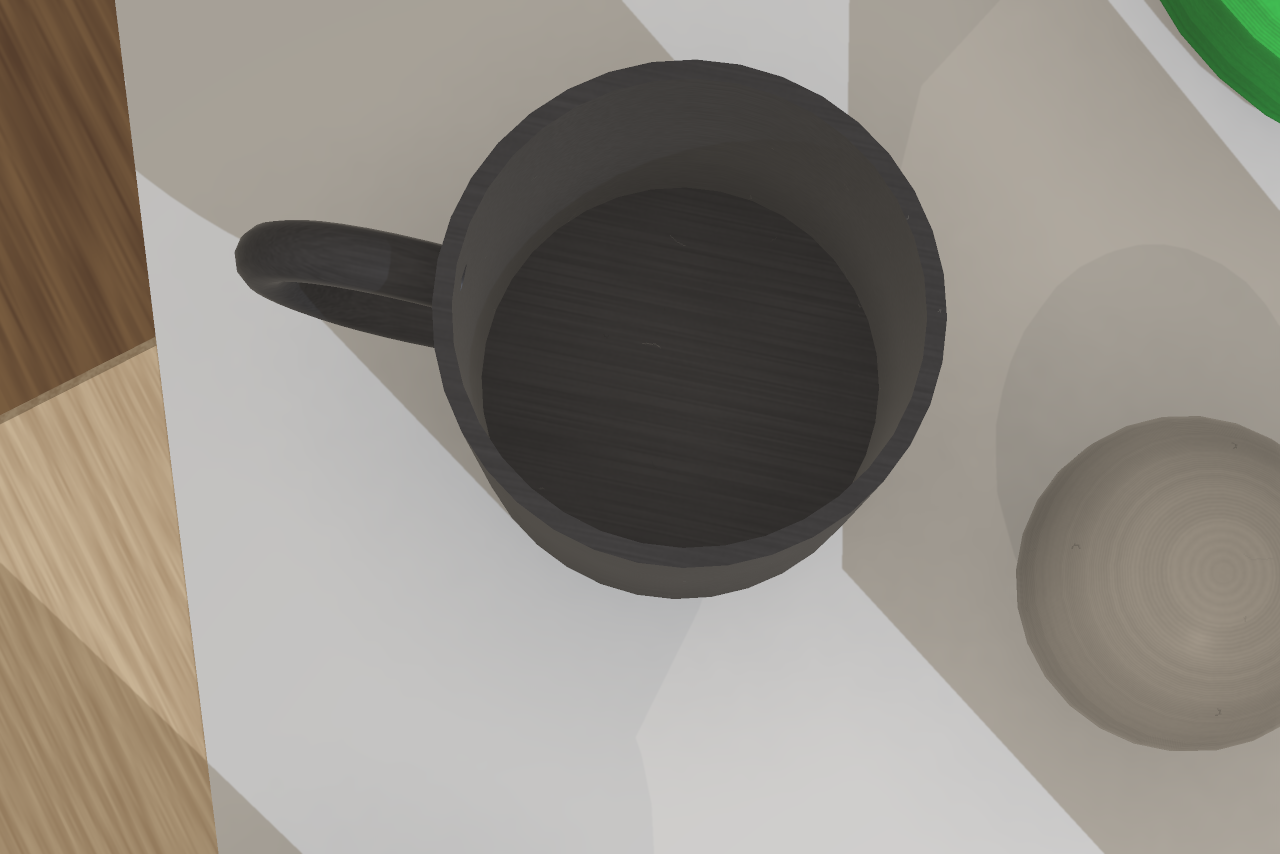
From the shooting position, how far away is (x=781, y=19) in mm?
480

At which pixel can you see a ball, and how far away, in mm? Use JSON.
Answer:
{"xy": [1161, 583], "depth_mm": 412}

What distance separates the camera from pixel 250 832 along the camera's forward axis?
461 millimetres

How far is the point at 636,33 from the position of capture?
479 millimetres

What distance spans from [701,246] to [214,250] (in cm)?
8.9

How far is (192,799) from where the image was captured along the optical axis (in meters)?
0.46

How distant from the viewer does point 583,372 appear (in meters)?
0.47

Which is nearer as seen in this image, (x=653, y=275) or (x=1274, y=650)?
(x=1274, y=650)

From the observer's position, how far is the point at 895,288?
16.72 inches

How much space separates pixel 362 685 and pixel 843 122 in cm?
14.2

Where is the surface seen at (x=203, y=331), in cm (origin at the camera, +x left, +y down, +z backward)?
(8.0, -1.7, -47.2)

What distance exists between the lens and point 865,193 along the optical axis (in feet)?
1.35

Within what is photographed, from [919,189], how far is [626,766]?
0.12 meters

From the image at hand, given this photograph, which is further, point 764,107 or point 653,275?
point 653,275

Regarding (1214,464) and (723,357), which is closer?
(1214,464)

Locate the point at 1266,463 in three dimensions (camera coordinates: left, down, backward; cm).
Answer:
(-10.2, 0.6, -42.2)

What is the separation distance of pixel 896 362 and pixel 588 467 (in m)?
0.06

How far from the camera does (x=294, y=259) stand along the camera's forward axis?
0.40 m
